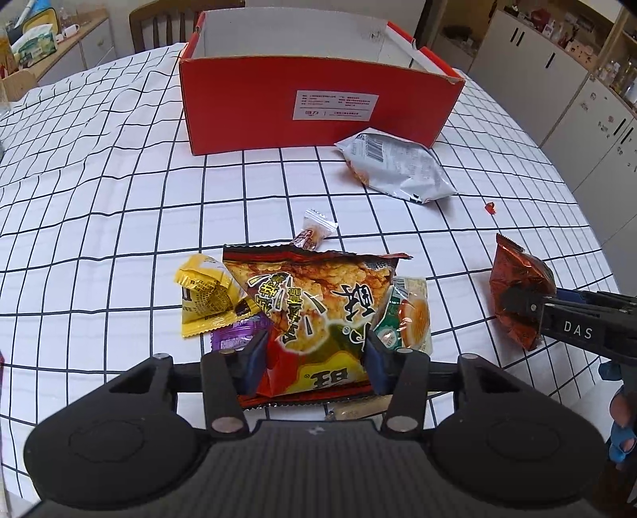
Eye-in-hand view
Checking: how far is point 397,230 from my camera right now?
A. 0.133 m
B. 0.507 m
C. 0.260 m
C. 0.260 m
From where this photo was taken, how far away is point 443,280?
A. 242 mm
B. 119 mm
A. 242 mm
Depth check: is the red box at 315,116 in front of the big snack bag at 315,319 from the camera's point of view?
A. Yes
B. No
B. No
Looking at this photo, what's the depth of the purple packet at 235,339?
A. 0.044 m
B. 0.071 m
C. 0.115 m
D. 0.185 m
D. 0.185 m
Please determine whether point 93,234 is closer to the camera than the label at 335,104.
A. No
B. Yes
B. Yes
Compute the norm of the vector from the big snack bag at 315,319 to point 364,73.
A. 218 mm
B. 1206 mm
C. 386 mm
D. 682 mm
A. 218 mm
